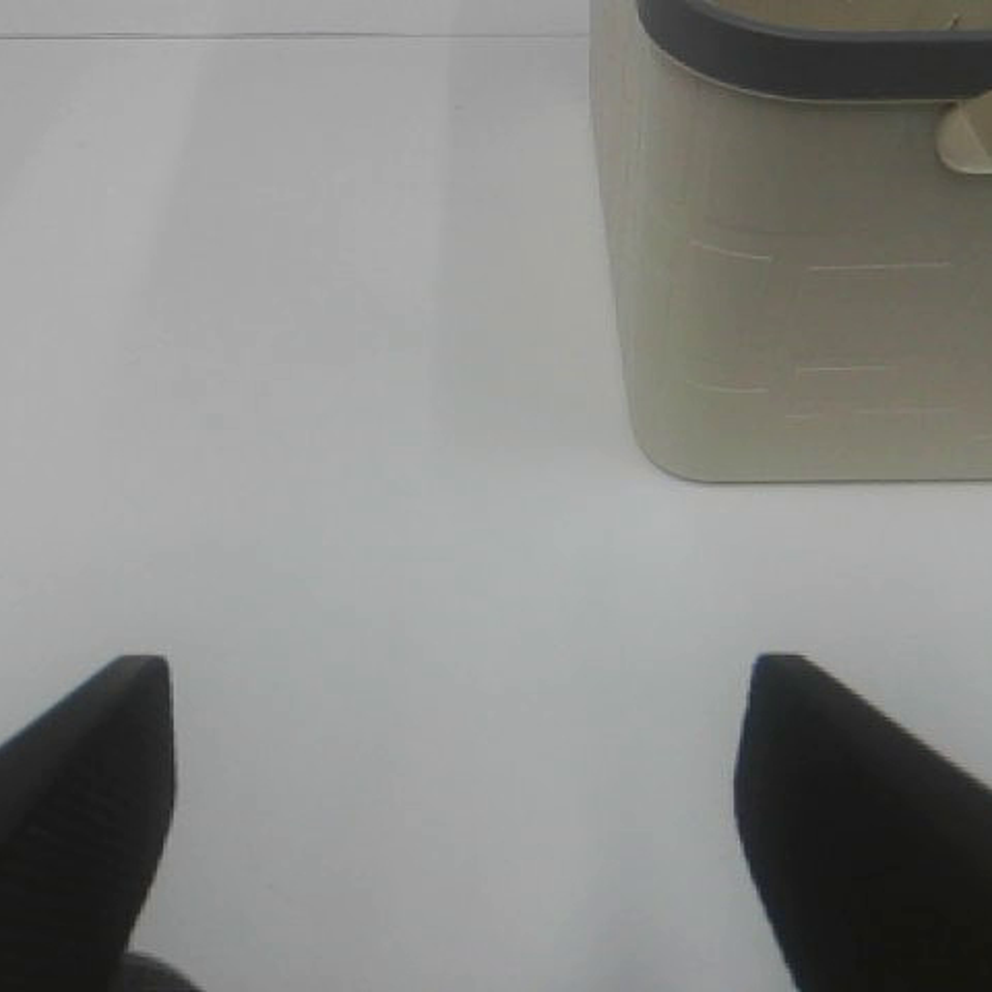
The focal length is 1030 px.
fingertip-to-beige bin at pixel 825,267 distance: 236 mm
